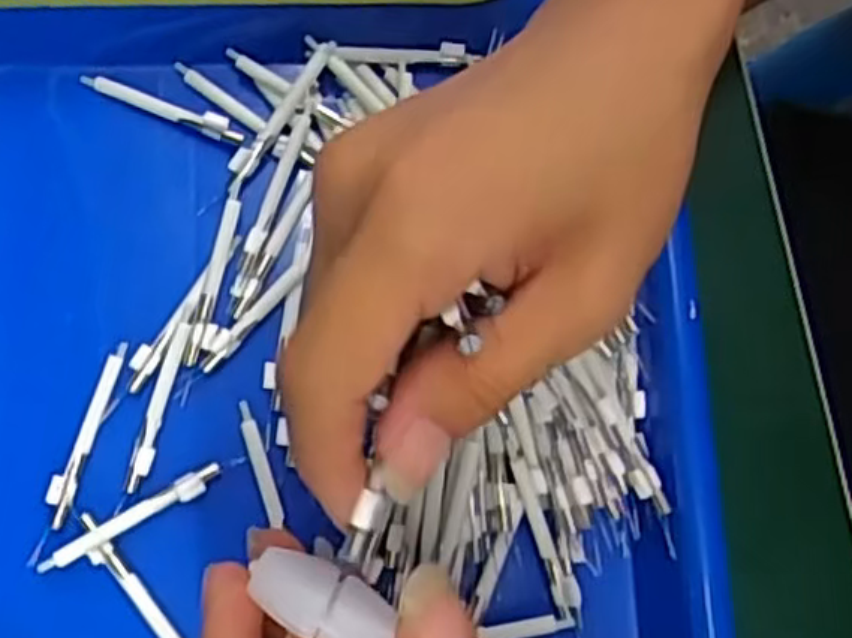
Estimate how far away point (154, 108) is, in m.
0.314
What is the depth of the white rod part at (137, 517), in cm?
28.9
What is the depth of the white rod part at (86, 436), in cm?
29.6
